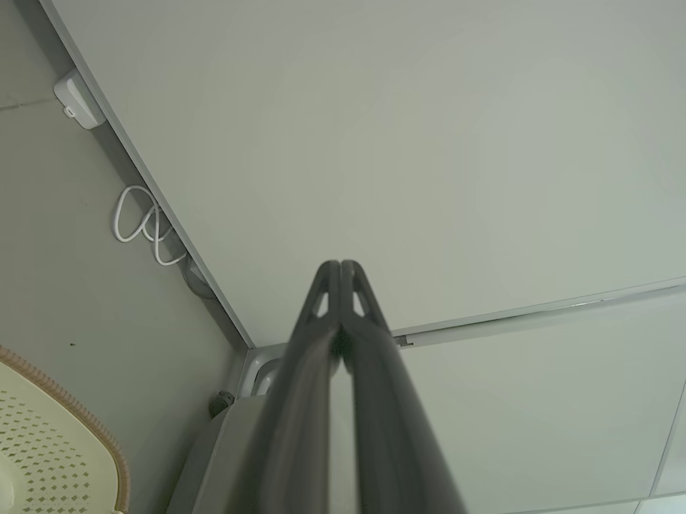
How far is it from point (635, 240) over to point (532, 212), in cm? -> 25.9 cm
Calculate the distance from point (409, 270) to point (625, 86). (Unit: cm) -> 53.2 cm
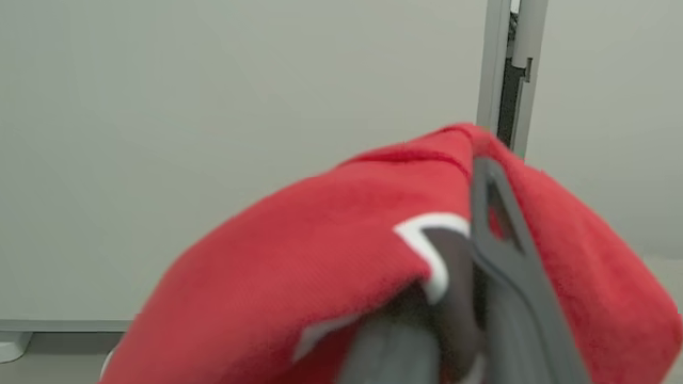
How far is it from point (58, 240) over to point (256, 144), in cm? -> 31.5 cm
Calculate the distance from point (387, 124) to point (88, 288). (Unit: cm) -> 49.9 cm
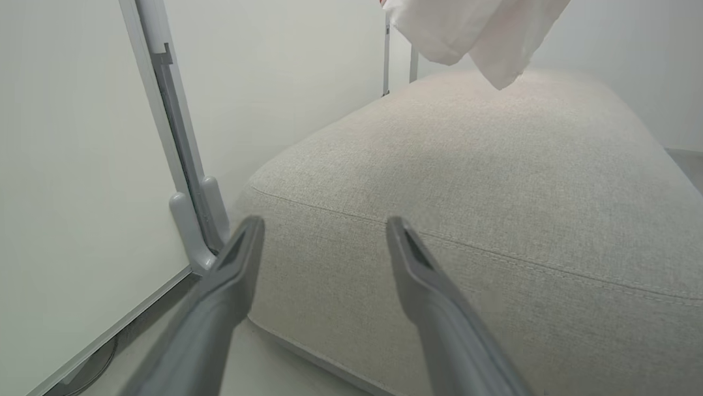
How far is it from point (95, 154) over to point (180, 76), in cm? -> 20.5 cm
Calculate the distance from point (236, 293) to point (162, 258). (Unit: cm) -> 62.3 cm
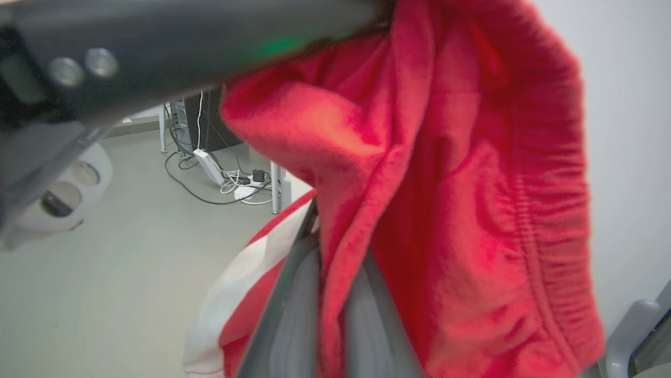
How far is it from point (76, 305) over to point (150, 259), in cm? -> 22.2 cm
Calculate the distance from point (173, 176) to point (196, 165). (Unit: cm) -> 19.5 cm
